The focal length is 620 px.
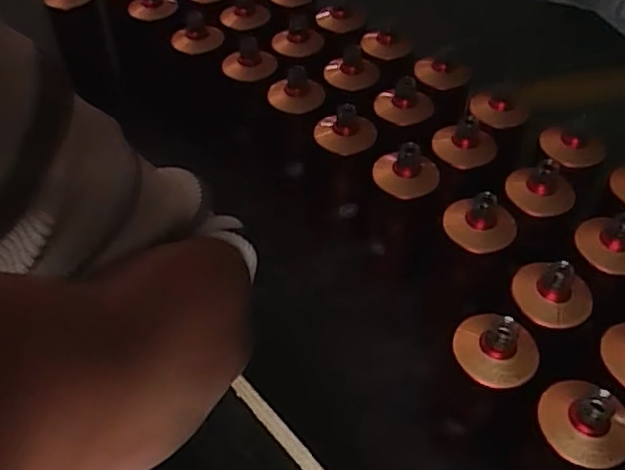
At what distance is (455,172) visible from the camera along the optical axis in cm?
76.4

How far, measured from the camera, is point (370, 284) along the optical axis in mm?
831

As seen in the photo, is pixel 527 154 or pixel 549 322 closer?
pixel 549 322

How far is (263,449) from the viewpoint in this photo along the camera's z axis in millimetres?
536

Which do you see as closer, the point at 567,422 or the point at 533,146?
the point at 567,422

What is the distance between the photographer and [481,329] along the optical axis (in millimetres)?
590

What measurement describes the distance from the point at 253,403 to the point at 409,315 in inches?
15.23

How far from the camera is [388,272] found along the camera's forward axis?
2.691ft

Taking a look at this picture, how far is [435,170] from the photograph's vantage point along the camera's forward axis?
768 mm

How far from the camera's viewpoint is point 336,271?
852mm

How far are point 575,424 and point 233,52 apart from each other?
2.255ft

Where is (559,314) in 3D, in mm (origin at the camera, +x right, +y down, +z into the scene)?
(243, 78, 611)

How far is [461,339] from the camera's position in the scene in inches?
23.36

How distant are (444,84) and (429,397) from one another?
45.7cm

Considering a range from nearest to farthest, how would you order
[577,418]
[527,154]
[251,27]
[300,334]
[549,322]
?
[577,418] → [549,322] → [527,154] → [300,334] → [251,27]

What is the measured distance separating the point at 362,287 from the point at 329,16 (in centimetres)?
45.7

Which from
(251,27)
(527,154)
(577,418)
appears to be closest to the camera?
(577,418)

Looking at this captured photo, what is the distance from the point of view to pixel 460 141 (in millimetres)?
770

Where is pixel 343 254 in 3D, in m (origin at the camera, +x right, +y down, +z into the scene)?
(0.043, 0.027, 0.854)

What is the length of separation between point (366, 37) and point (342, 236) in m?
0.325

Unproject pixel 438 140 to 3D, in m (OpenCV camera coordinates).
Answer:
(0.164, -0.123, 0.810)

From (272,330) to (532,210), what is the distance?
377mm

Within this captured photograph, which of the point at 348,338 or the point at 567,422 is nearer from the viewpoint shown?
the point at 567,422
